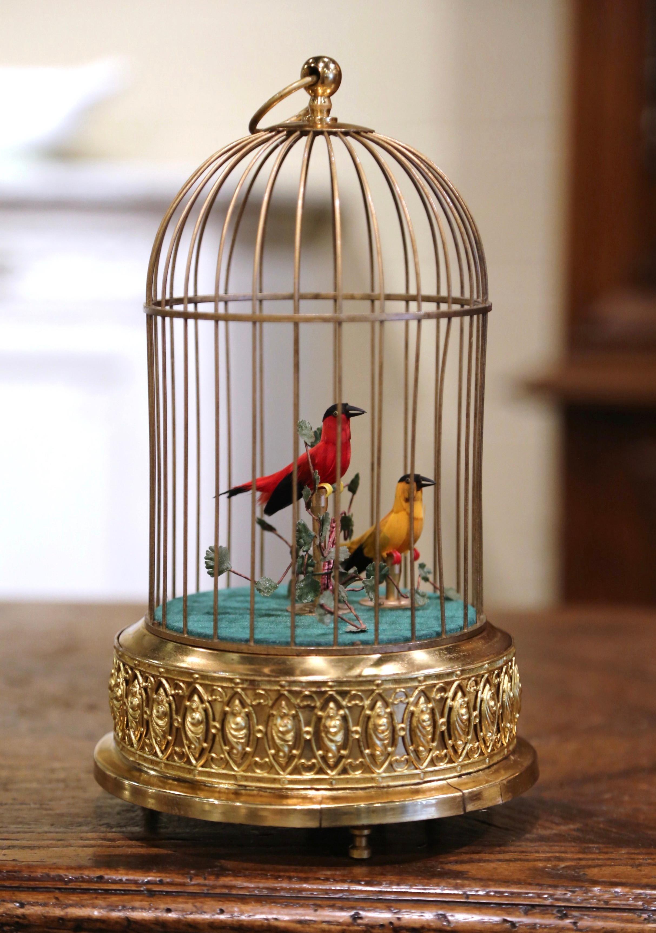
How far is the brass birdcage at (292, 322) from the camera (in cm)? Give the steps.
Endpoints: (327, 55), (247, 825)
Real size ~ 25.8 cm
Apparent size = sqrt((327 - 247)**2 + (825 - 55)**2) = 774 px
Focal length ~ 2780 px
Distance = focal length * real size / apparent size = 2780 * 25.8 / 774 = 92.7 cm
